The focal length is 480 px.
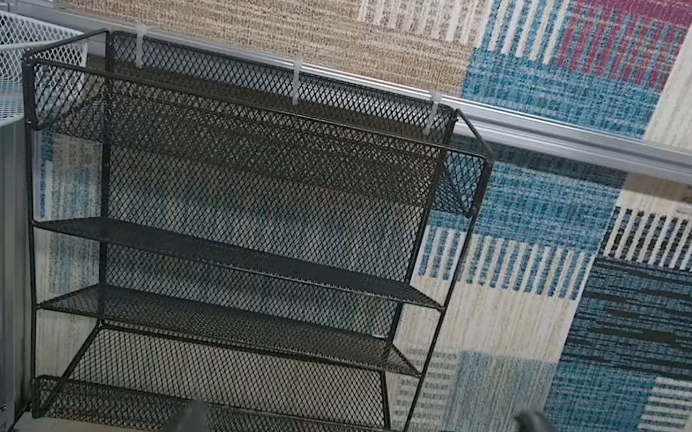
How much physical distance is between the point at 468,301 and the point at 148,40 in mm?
433

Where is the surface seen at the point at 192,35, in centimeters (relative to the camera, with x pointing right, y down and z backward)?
(-14.5, -16.3, -44.7)

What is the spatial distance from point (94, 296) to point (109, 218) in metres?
0.077

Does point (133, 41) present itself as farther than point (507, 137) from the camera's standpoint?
No

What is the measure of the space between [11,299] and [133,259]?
127 millimetres

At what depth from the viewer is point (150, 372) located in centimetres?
52.3

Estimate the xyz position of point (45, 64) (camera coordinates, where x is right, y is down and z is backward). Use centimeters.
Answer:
(-19.2, -9.2, -30.6)

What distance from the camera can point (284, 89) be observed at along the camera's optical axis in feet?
1.418

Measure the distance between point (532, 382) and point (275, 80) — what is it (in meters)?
0.483

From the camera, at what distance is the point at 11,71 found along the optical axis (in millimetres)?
327

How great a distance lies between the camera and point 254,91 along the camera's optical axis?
0.434 meters

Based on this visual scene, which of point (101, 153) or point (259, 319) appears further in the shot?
point (259, 319)

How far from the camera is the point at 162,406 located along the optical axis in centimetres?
47.7

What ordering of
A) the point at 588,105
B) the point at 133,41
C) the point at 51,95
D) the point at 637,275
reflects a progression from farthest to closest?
1. the point at 637,275
2. the point at 588,105
3. the point at 133,41
4. the point at 51,95

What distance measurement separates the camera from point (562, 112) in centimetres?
49.2

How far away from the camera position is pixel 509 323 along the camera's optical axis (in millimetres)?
595

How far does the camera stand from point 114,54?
16.40 inches

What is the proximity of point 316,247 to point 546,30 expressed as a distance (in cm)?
32.1

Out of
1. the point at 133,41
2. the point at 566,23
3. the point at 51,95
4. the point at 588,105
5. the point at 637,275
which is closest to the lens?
the point at 51,95

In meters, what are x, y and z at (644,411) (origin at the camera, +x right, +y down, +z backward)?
(0.405, 0.245, -0.655)

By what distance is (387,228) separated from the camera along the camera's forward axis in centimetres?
51.8

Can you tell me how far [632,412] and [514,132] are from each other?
43.8cm

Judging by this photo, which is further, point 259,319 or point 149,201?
point 259,319
